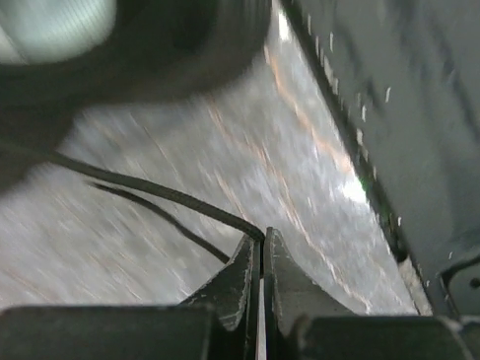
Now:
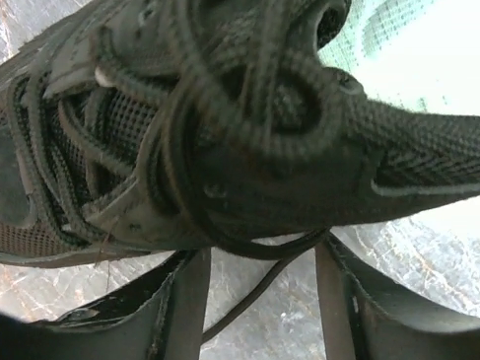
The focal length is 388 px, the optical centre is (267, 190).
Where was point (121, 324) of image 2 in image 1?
on the gripper
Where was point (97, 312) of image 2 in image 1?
on the gripper
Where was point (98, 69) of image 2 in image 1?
out of view
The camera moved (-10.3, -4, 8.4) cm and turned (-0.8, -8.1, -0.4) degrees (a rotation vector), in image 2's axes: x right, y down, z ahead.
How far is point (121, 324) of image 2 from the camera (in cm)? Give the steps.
Same point in image 1: it moves with the camera, so can't triangulate
Depth by eye ≈ 6.3 cm
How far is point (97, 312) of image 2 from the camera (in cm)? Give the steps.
Same point in image 1: it moves with the camera, so can't triangulate
Depth by eye ≈ 7.3 cm
